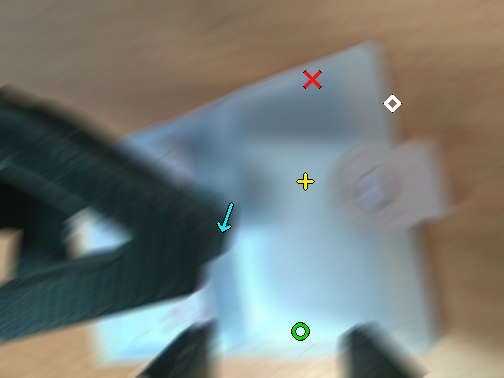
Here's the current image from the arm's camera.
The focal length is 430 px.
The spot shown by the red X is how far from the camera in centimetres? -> 15.7 centimetres
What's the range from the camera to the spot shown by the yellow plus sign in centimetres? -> 15.5 centimetres
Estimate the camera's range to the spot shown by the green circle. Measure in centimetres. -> 15.4 centimetres
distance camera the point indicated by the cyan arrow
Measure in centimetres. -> 14.5 centimetres
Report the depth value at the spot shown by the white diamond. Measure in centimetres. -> 14.4 centimetres
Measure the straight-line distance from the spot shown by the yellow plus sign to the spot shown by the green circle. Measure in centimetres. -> 5.4 centimetres
